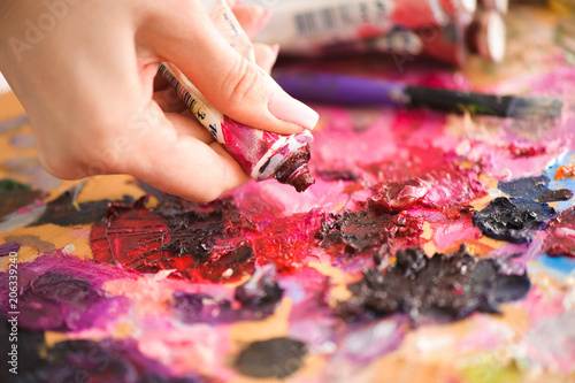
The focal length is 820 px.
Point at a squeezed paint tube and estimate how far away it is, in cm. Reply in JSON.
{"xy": [432, 40], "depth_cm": 37.3}
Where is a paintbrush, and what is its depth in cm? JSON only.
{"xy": [412, 96], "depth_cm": 34.7}
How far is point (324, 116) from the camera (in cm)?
35.4
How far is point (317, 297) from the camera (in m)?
0.250
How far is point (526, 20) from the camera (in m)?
0.421
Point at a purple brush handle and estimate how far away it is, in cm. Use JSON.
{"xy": [342, 89], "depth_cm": 35.8}
